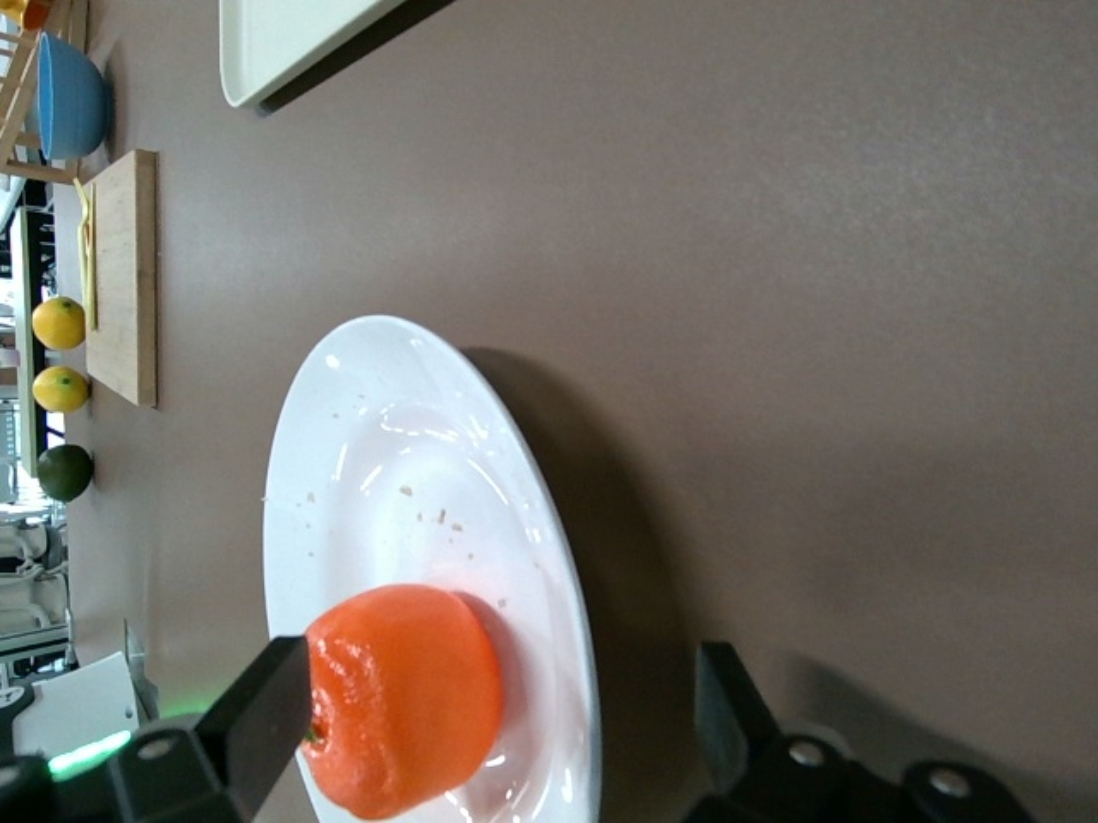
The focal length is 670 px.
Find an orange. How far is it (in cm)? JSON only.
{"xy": [402, 655], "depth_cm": 20.4}
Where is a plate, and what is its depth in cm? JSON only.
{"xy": [405, 479], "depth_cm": 27.3}
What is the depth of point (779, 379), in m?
0.157
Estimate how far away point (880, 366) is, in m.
0.140
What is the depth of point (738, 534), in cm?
16.7
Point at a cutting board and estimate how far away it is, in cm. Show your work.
Location: (124, 338)
Edges: (121, 158), (121, 395)
Span in the image = 395 - 158 = 237 px
Physical span ~ 23.9 cm
Distance = focal length * physical span / span in the image = 670 * 23.9 / 237 = 67.6 cm
